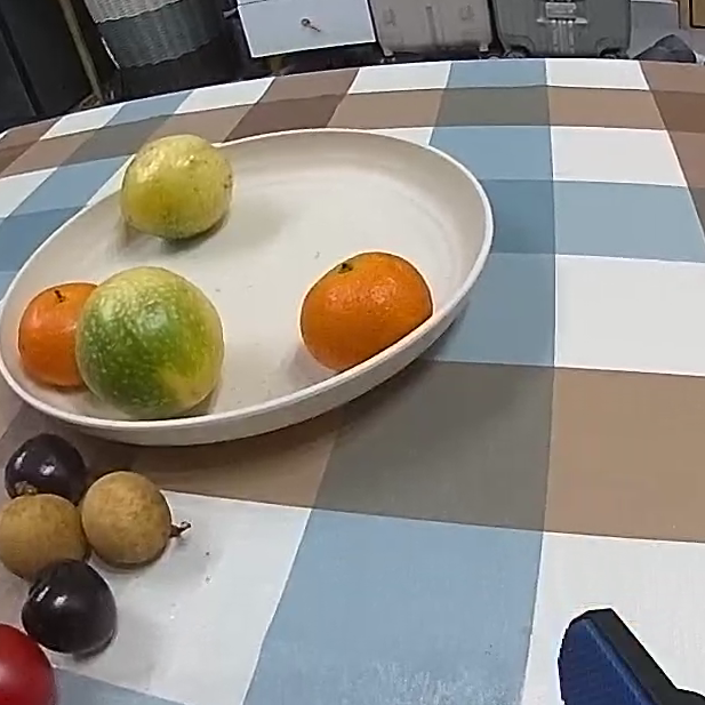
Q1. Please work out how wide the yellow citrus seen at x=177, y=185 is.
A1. ~5.4 cm

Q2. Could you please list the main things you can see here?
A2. I can see a shallow plate, several round fruits in different colours, a checkered tablecloth, and some furniture and cases in the background.

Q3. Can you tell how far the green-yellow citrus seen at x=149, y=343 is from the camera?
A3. ~22.0 cm

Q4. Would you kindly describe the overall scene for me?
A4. A table covered with a checkered cloth holds a pale oval-looking plate with two orange fruits and two green-yellow fruits on it. Beside the plate are small brown and dark round items, along with part of a shiny red one. Behind the table there are a woven basket, a white drawer and what look like suitcases.

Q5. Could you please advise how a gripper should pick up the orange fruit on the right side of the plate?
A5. Close the gripper gently around opposite sides of the fruit and lift it straight up, taking care not to squash it or bump the plate's rim.

